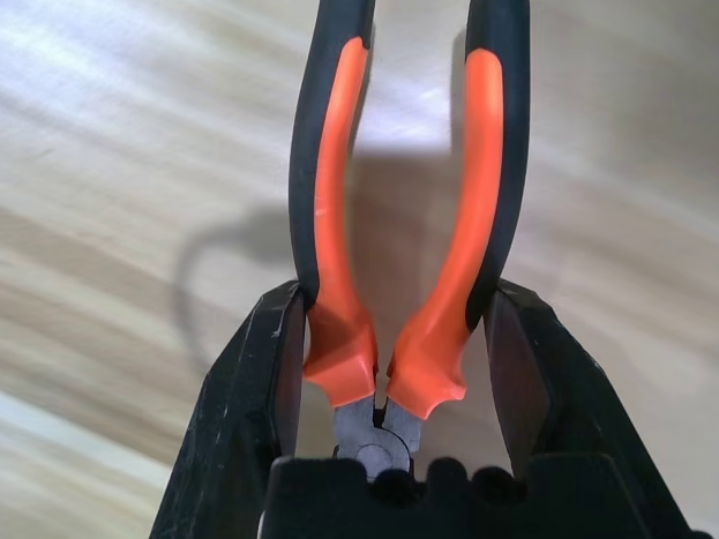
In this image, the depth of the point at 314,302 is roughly 0.111 meters.
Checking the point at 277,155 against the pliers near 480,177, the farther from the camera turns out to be the point at 277,155.
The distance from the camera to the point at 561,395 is 0.079 meters.
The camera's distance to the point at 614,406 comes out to 0.077 meters.
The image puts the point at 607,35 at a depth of 0.123 meters.
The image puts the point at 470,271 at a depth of 0.105 meters.
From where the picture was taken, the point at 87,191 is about 0.138 meters away.
